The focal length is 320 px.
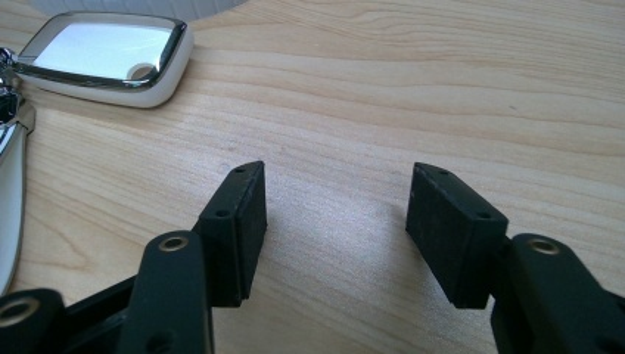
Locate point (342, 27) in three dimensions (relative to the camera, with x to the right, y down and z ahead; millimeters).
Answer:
(16, -75, 161)

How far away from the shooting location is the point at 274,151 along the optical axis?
0.406 feet

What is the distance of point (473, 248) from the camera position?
0.07 metres

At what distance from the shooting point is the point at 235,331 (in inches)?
3.67

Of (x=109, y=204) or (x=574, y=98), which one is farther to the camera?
(x=574, y=98)

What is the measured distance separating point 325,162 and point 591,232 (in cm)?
9.6

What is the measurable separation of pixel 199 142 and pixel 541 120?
142 mm

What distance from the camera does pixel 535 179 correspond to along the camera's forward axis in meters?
0.12

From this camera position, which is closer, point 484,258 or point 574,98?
point 484,258

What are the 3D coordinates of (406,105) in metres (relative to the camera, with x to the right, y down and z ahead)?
(0.040, -0.030, 0.137)

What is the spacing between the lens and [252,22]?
0.531 ft

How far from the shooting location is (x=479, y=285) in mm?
71

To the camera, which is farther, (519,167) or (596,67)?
(596,67)

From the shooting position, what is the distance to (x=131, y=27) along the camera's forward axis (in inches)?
5.38

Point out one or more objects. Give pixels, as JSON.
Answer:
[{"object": "key ring", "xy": [111, 56]}]

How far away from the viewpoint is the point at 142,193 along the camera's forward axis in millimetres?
114

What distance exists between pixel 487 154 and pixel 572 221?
0.04m

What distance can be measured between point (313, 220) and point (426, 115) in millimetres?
67
